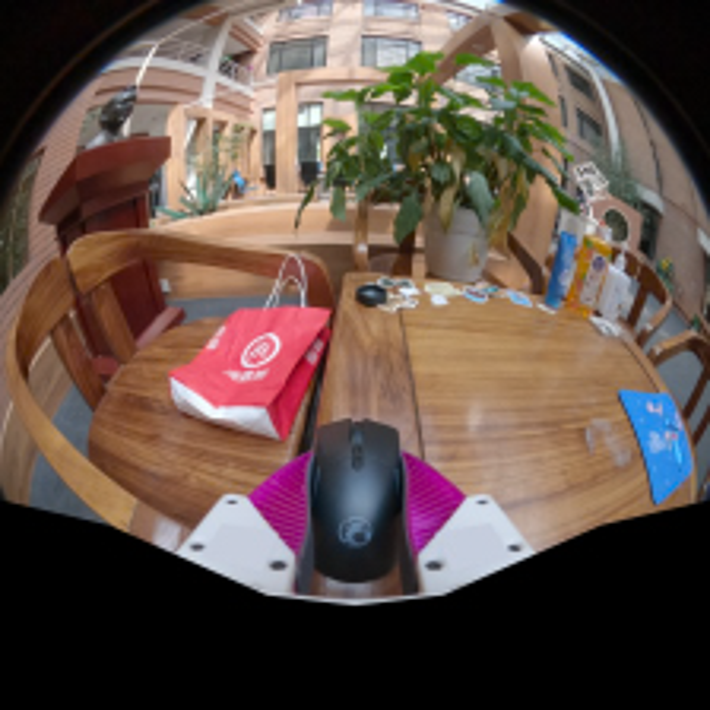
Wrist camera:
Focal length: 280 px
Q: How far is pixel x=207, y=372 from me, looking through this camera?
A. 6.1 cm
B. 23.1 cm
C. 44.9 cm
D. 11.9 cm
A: C
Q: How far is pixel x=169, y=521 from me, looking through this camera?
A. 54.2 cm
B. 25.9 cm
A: B
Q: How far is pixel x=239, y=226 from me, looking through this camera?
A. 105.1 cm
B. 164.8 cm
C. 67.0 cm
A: B
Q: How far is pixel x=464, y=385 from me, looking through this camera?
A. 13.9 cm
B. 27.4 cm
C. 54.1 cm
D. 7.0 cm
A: B
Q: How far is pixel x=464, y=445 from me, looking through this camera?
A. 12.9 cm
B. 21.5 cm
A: B
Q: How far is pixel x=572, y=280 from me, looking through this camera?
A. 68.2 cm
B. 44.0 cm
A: B
